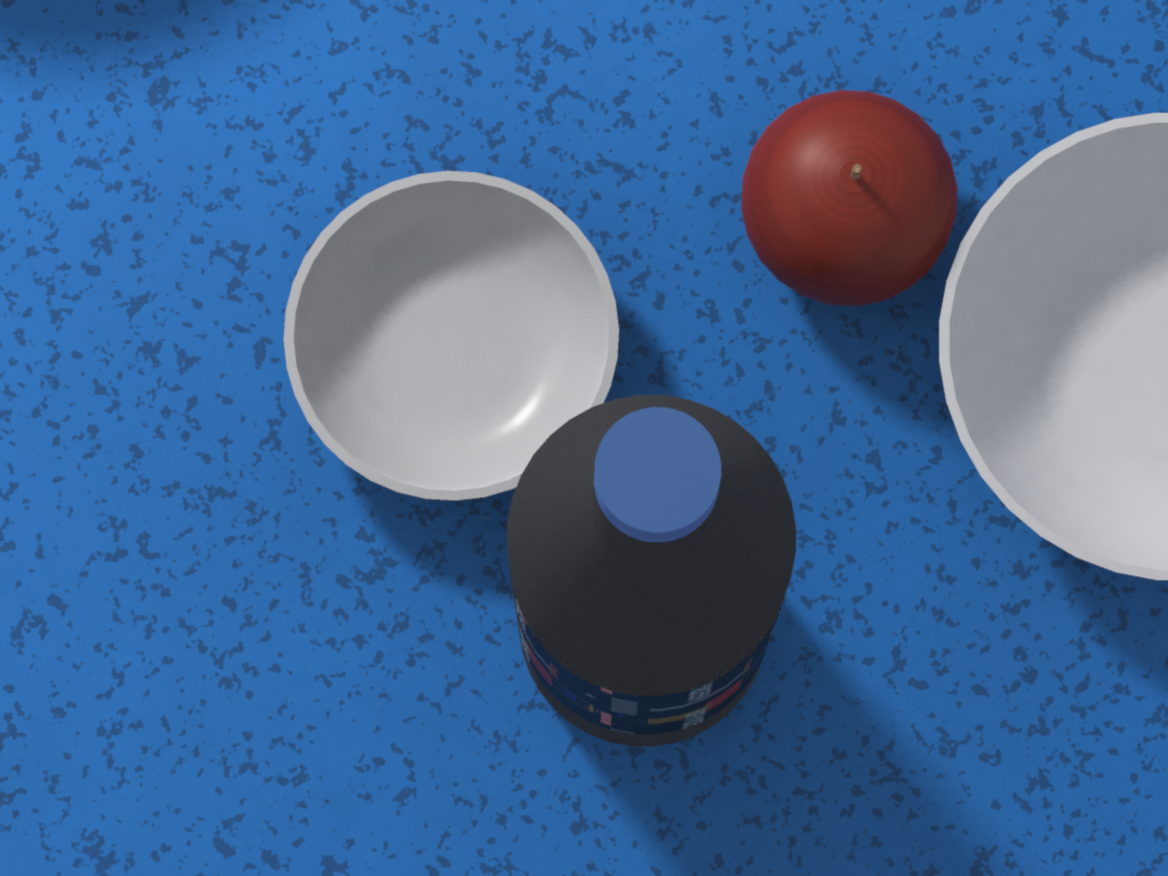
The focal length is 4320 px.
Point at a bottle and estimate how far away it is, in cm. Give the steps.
Location: (648, 566)
Endpoints: (510, 570), (791, 570)
Size in pixels = 791 − 510 = 281 px
Actual size ≈ 7.3 cm
Depth = focal length × actual size / size in pixels = 4320 × 7.3 / 281 = 112.2 cm
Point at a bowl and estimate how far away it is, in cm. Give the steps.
Location: (449, 333)
Endpoints: (328, 446), (566, 216)
Size in pixels = √((566 − 328)² + (446 − 216)²) = 331 px
Actual size ≈ 10.0 cm
Depth = focal length × actual size / size in pixels = 4320 × 10.0 / 331 = 130.5 cm
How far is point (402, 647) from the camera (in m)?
1.32
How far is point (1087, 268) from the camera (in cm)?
133.0
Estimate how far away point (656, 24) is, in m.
1.35
